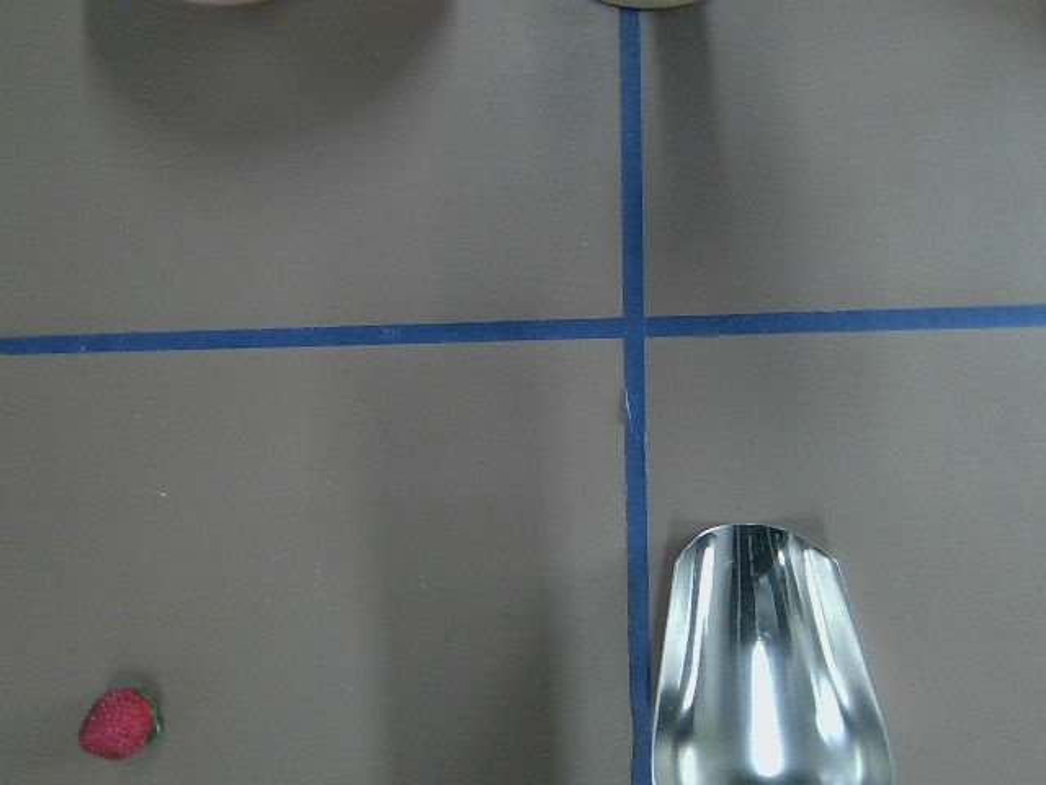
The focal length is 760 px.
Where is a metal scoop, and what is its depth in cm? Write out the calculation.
Pixel: (767, 671)
Endpoints: (661, 654), (863, 654)
Span in the image = 863 - 661 = 202 px
Actual span ≈ 8.9 cm
Distance from the camera = focal length · actual span / span in the image = 760 · 8.9 / 202 = 33.5 cm
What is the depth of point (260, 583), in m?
0.38
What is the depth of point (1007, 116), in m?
0.35
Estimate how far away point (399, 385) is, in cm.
37.8
